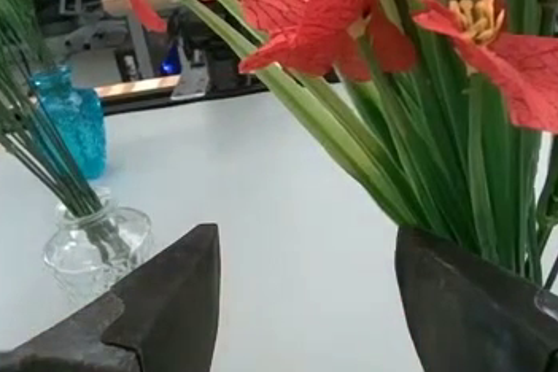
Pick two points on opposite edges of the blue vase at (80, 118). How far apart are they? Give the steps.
Physical span ≈ 12.4 cm
Edge pixels: (49, 69), (106, 159)
Span in the image = √((106 − 49)² + (159 − 69)²) = 107 px
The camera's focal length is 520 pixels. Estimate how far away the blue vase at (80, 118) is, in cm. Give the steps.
Depth = focal length × physical span / span in the image = 520 × 12.4 / 107 = 60.3 cm
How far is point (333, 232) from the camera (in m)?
0.453
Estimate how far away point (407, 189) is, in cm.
11.7
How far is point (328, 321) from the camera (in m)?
0.363
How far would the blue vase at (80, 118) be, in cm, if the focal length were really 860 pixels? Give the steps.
Depth = focal length × physical span / span in the image = 860 × 12.4 / 107 = 99.7 cm
